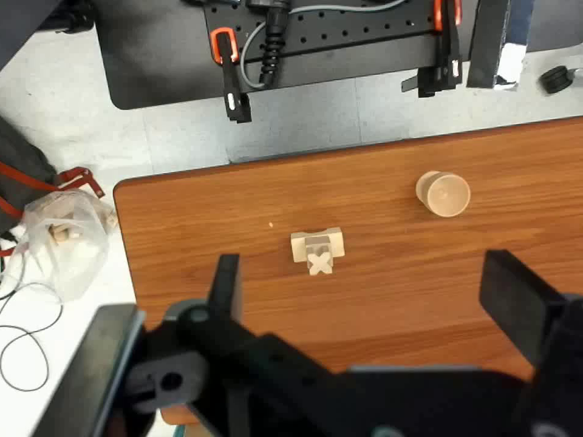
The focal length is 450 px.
<question>What distance separates the worktop seen at (373, 328) from point (406, 75)? A rough figure will do.</question>
<answer>0.86 m or so.</answer>
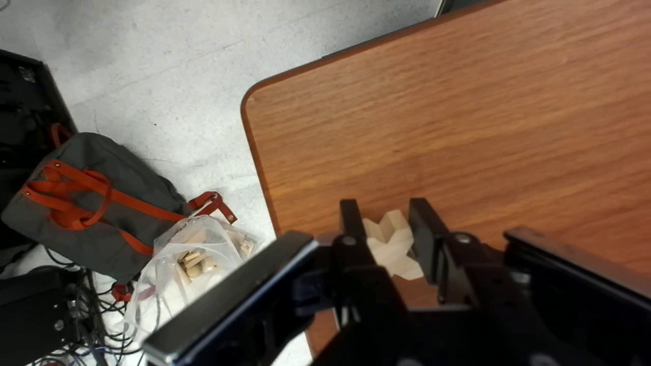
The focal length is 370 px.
<question>What distance separates point (38, 84) from the bench seen at (472, 122)? A rough figure will do.</question>
<answer>1.18 m or so.</answer>
